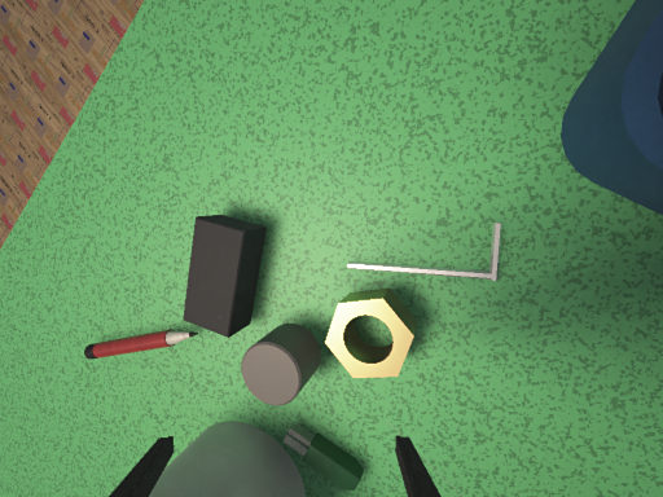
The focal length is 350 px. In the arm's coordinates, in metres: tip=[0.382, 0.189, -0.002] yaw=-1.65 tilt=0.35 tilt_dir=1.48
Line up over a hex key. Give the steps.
Hex key: pixel (444, 271)
Spot straight below the gripper: (344, 355)
Error right in the picture ≈ 0.044 m
Error up in the picture ≈ 0.044 m
Picture right, in the arm's axes = (cos(yaw), sin(yaw)) = (cos(-1.65), sin(-1.65)) = (-0.079, -0.997)
Picture up, in the arm's axes = (-sin(yaw), cos(yaw)) = (0.997, -0.079)
Move = error right × picture right + error up × picture up = 0.044 × (-0.079, -0.997) + 0.044 × (0.997, -0.079) = (0.040, -0.047) m
New position = tip + move = (0.382, 0.189) + (0.040, -0.047) = (0.422, 0.142) m
Distance to move = √(0.040² + (-0.047)²) = 0.062 m
Lined up to begin with (within 0.02 m)? 0.062 ≥ 0.02, so no
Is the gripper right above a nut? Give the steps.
Nut: pixel (359, 350)
Spot straight below the gripper: (344, 355)
Error right in the picture ≈ 0.005 m
Error up in the picture ≈ -0.001 m
Picture right, in the arm's axes = (cos(yaw), sin(yaw)) = (cos(-1.65), sin(-1.65)) = (-0.079, -0.997)
Picture up, in the arm's axes = (-sin(yaw), cos(yaw)) = (0.997, -0.079)
Move = error right × picture right + error up × picture up = 0.005 × (-0.079, -0.997) + (-0.001) × (0.997, -0.079) = (-0.001, -0.005) m
New position = tip + move = (0.382, 0.189) + (-0.001, -0.005) = (0.381, 0.184) m
Distance to move = √((-0.001)² + (-0.005)²) = 0.005 m
Lined up (within 0.02 m)? 0.005 < 0.02, so yes
